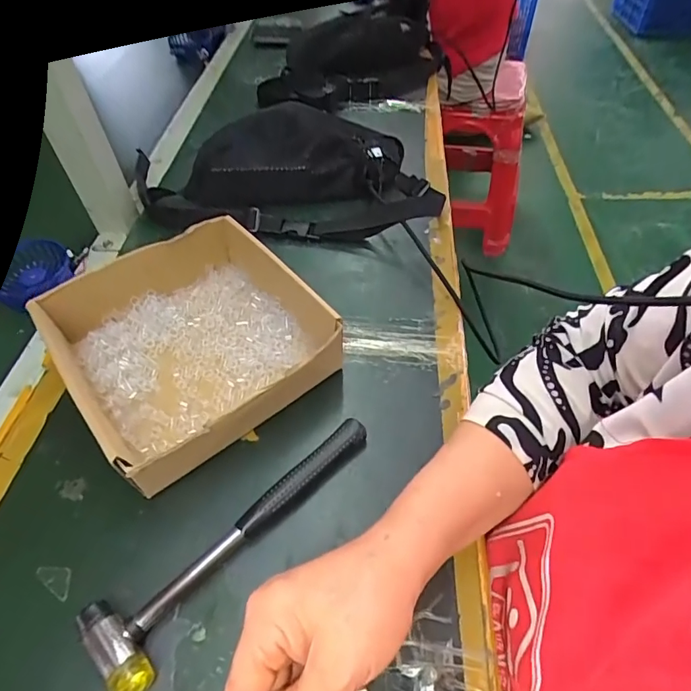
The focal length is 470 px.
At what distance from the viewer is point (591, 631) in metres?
0.22

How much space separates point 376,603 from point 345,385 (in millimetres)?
221

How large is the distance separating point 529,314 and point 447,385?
108.5 centimetres

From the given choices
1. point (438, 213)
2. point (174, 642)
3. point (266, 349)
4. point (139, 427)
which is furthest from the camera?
point (438, 213)

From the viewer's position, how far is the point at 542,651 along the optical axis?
0.24 metres

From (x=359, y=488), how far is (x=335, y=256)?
0.902 ft

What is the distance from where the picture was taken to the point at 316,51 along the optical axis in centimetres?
67.5

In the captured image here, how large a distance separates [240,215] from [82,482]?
336 millimetres

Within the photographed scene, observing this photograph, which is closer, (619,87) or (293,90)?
(293,90)

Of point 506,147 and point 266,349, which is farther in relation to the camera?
point 506,147

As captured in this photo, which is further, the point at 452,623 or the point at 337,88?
the point at 337,88

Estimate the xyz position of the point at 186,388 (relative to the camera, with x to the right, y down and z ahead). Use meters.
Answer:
(-0.143, 0.039, 0.424)

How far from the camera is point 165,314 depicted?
1.510 feet

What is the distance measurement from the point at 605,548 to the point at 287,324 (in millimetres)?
311

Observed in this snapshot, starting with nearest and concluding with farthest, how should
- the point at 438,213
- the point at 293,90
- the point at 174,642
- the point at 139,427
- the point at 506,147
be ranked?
the point at 174,642
the point at 139,427
the point at 438,213
the point at 293,90
the point at 506,147

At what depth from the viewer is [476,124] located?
1.15 meters

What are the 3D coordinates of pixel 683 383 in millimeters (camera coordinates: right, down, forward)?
(172, 19, 239)

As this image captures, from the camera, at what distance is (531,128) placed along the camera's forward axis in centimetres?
175.8

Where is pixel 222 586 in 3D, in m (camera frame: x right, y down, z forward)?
(-0.087, 0.170, 0.332)

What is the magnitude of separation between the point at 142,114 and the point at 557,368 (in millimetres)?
1374

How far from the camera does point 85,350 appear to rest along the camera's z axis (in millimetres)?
431

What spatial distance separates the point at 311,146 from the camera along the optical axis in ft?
1.84

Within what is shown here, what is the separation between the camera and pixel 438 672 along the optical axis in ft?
0.99
